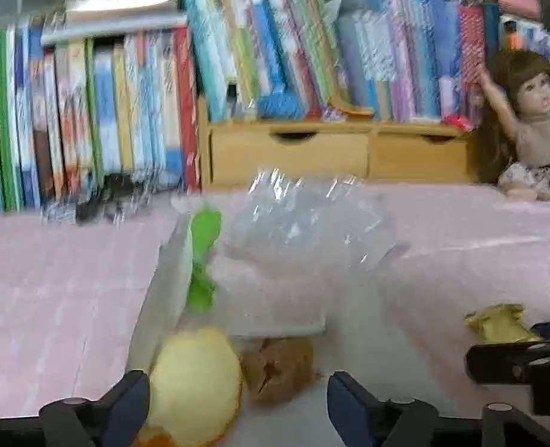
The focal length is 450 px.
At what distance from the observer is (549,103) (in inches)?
22.43

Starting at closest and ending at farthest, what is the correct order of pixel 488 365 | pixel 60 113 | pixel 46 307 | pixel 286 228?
pixel 488 365, pixel 46 307, pixel 286 228, pixel 60 113

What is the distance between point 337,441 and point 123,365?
0.116 meters

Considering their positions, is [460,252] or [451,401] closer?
[451,401]

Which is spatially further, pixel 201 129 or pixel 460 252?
pixel 201 129

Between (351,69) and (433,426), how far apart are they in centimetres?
65.7

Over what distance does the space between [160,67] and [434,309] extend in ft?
1.596

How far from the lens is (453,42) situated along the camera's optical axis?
683 millimetres

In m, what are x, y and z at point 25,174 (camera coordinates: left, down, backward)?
(0.347, -0.077, -0.555)

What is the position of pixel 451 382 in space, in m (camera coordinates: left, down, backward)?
(-0.090, 0.076, -0.200)

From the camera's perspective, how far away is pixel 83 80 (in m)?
0.561

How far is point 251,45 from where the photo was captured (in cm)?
63.8

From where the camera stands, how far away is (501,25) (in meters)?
0.660

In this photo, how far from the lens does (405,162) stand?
0.681m

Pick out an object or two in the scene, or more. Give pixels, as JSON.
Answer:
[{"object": "orange peel", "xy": [194, 394]}, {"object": "crumpled scrap", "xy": [280, 370]}]

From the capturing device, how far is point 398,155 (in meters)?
0.676

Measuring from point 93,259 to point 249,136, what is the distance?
323mm

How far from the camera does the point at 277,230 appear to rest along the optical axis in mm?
320
